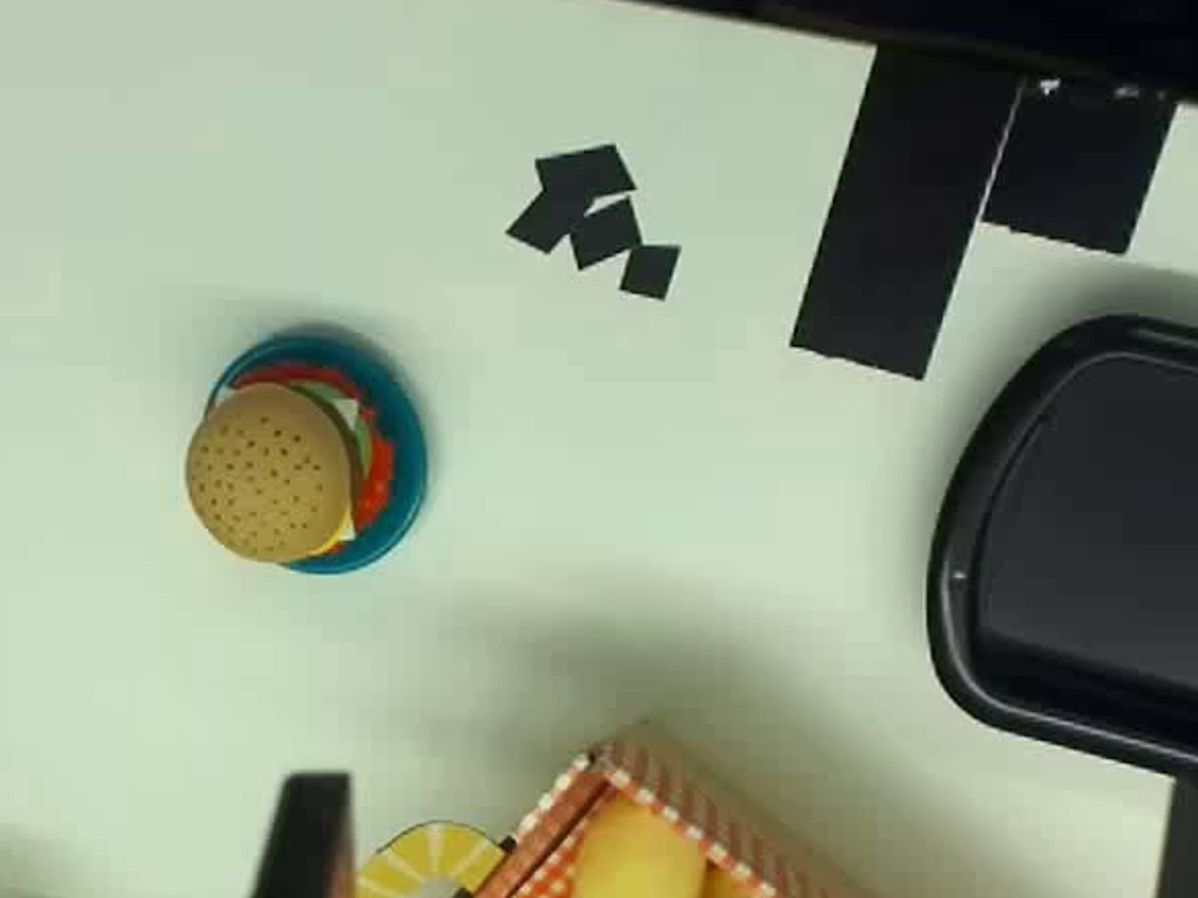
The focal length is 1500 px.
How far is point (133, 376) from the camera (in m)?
0.64
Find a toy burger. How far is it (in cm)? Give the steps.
Location: (303, 445)
Endpoints: (283, 563), (338, 340)
Apparent size = sqrt((338 - 283)**2 + (563 - 340)**2) = 230 px
Actual size ~ 9.5 cm
Distance = focal length * actual size / apparent size = 1500 * 9.5 / 230 = 62.0 cm
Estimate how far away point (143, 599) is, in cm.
67.8
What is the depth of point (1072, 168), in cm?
51.7
